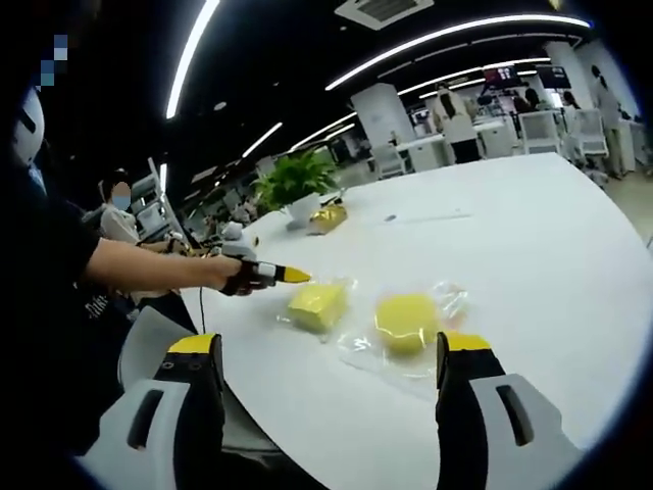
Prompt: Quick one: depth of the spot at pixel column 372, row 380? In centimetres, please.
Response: 21.2

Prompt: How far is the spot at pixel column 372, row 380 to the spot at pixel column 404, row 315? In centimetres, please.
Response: 8.7

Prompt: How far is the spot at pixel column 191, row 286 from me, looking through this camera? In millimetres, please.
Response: 353

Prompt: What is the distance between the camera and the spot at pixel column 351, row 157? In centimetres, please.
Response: 531.8

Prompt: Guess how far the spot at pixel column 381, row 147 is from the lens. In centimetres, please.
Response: 317.2

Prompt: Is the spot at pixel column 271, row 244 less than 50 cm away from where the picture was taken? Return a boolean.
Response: false

